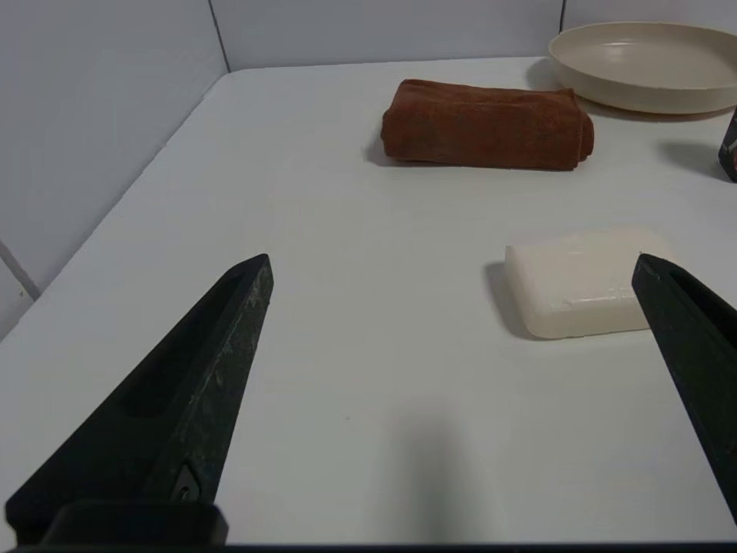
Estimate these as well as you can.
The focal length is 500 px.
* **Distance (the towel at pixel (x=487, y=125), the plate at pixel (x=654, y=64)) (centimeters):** 28
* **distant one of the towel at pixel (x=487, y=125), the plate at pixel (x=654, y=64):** plate
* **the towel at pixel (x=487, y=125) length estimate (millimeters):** 161
